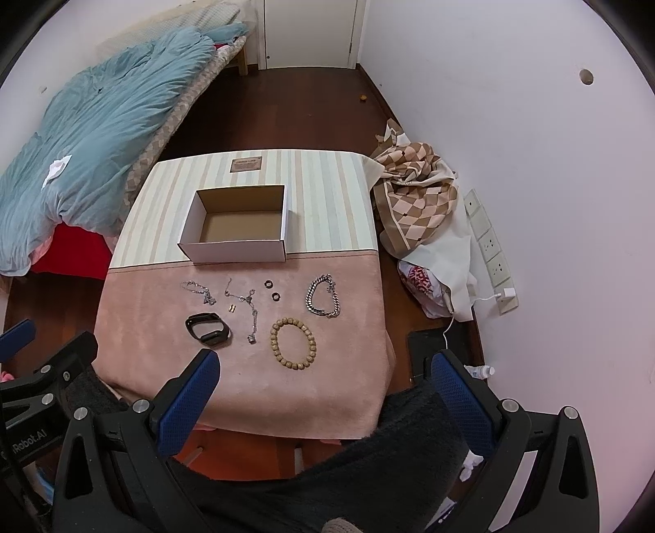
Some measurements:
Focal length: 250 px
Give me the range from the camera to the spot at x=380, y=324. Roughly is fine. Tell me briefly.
0.41 m.
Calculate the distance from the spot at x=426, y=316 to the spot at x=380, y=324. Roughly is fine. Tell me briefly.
0.55 m or so.
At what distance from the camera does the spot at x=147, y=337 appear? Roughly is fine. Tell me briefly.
Looks like 0.36 m.
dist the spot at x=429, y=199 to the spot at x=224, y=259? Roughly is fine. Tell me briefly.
They're about 0.72 m apart.
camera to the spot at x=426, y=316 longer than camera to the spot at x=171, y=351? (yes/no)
Yes.
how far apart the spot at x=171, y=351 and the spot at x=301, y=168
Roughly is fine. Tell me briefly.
0.46 m
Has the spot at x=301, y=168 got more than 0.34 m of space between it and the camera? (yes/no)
Yes.
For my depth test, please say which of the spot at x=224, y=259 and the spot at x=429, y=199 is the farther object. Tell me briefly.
Farther: the spot at x=429, y=199
